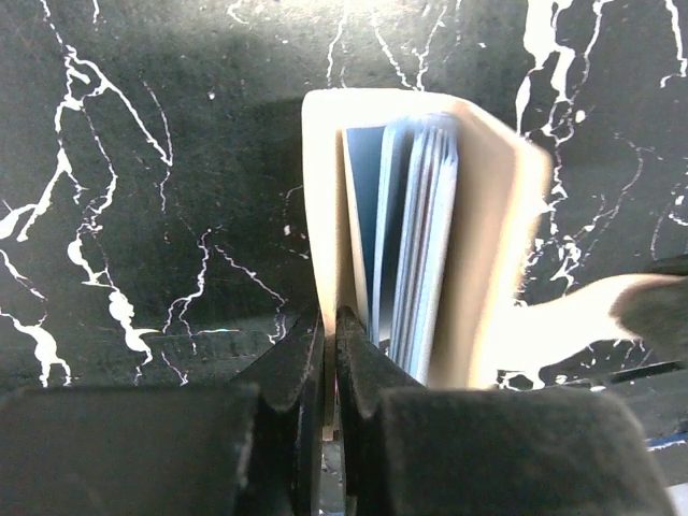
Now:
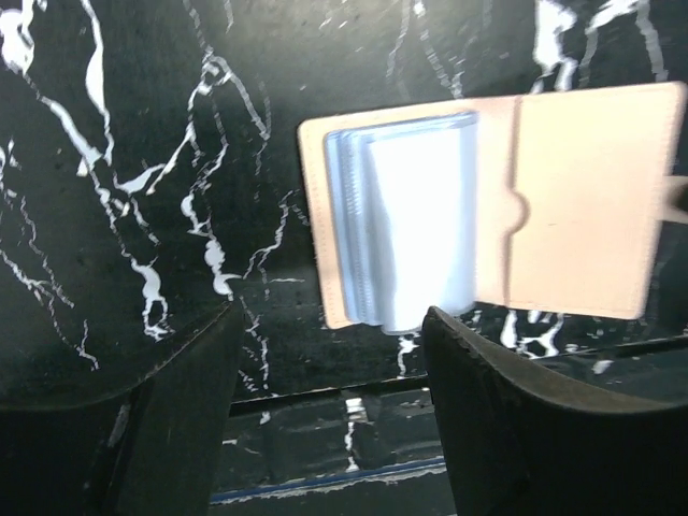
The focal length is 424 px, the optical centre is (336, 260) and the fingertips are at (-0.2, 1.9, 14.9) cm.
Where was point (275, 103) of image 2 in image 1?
[175, 119]
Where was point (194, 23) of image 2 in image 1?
[40, 12]
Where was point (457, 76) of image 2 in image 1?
[421, 74]
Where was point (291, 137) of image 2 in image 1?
[204, 161]
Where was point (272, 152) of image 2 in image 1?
[179, 181]
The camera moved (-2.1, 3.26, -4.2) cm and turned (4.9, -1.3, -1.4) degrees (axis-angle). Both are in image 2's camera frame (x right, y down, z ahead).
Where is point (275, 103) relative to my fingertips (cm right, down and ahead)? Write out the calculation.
Match in image 1: (175, 119)
Lens distortion: small
With the camera's turn undone = (175, 119) rotated by (-4.9, 1.3, 1.4) degrees = (193, 156)
Parallax in x = 193 - 275 = -82 px
Pixels from centre = 193 - 336 = -143 px
Depth = (focal length × move right - pixels from centre × move ahead) / parallax = (424 × (-2.1) - (-143) × (-4.2)) / (-82) = (-890.4 - 600.6) / (-82) = -1491 / (-82) = 18.2 cm
Right of the camera = (x - centre x) × depth / focal length = (275 - 336) × 18.2 / 424 = -2.6 cm
Down from the camera = (y - centre y) × depth / focal length = (103 - 260) × 18.2 / 424 = -6.7 cm
Offset = (right, down, depth) - fingertips = (-2.6, -6.7, 18.2) - (-0.2, 1.9, 14.9) = (-2.4, -8.6, 3.3) cm
Between the fingers? no
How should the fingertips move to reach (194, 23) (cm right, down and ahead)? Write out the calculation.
Match in image 1: (40, 12)
Lens distortion: small
With the camera's turn undone = (40, 12) rotated by (-4.9, 1.3, 1.4) degrees = (72, 55)
Parallax in x = 72 - 194 = -122 px
Pixels from centre = 72 - 336 = -264 px
Depth = (focal length × move right - pixels from centre × move ahead) / parallax = (424 × (-2.1) - (-264) × (-4.2)) / (-122) = (-890.4 - 1108.8) / (-122) = -1999.2 / (-122) = 16.4 cm
Right of the camera ≈ -5.6 cm
Down from the camera ≈ -9.3 cm
Offset = (right, down, depth) - fingertips = (-5.6, -9.3, 16.4) - (-0.2, 1.9, 14.9) = (-5.4, -11.2, 1.5) cm
Between the fingers? no
